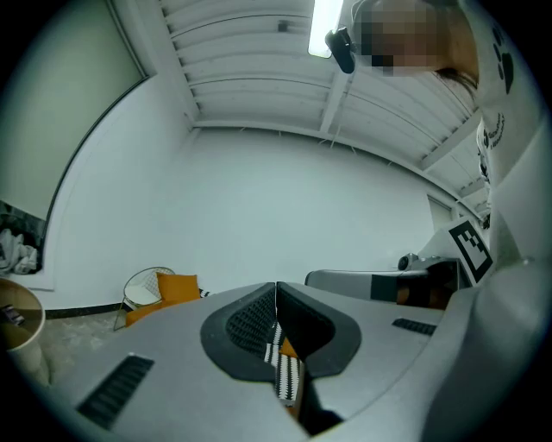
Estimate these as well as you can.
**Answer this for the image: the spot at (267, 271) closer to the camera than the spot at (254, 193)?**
yes

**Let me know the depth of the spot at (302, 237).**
1.48 metres

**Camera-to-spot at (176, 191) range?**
1.57 metres

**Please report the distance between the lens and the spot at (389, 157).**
1.76 metres

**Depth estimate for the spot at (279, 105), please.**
1.63 metres

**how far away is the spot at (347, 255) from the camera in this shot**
1.44 metres

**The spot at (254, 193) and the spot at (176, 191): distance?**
1.16 metres

